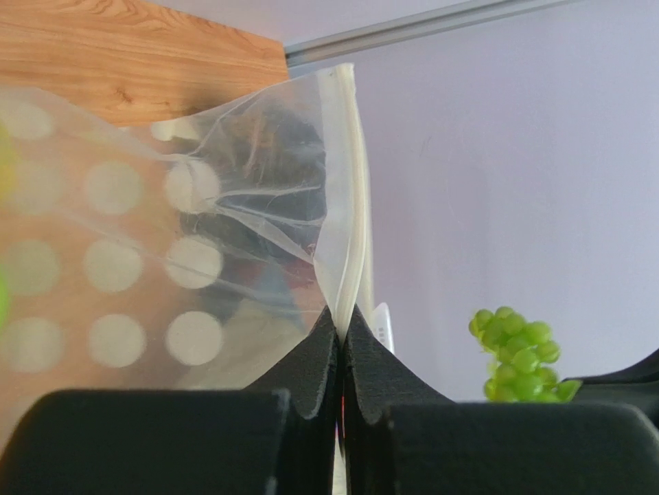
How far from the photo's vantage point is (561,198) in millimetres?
728

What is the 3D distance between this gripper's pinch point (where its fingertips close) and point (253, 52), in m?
0.575

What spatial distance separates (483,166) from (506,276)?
0.200 metres

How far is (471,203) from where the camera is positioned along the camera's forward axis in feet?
2.538

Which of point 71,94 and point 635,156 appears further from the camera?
point 635,156

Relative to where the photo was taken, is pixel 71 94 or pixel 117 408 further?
pixel 71 94

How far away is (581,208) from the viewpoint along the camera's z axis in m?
0.722

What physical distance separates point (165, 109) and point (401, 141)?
0.446 metres

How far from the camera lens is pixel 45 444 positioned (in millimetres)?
32

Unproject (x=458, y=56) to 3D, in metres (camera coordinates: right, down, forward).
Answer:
(0.210, -0.311, 0.718)

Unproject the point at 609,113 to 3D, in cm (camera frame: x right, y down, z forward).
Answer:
(43.7, -20.8, 67.5)

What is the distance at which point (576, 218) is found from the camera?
28.69 inches

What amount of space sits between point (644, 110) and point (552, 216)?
0.205 m

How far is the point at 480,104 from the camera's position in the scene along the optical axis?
0.729m

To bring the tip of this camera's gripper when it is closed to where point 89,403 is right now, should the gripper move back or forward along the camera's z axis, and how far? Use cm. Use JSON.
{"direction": "back", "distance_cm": 11.5}

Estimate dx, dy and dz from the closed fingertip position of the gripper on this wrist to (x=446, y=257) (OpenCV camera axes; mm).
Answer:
(211, -2, 661)

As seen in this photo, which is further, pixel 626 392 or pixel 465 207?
pixel 465 207

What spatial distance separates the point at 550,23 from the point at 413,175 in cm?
31.0

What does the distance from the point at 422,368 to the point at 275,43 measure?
64.7 centimetres

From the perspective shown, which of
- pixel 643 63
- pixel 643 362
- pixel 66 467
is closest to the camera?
pixel 66 467

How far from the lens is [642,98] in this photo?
2.156 ft

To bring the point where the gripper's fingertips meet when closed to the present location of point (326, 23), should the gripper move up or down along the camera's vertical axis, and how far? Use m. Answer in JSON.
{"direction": "up", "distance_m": 0.353}

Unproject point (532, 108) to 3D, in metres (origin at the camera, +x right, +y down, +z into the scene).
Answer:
(0.328, -0.224, 0.707)

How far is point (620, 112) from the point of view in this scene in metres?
0.671

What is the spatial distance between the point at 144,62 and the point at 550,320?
0.741 meters

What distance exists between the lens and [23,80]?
1.014 feet

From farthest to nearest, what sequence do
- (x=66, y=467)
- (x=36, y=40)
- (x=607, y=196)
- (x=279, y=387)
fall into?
(x=607, y=196)
(x=36, y=40)
(x=279, y=387)
(x=66, y=467)
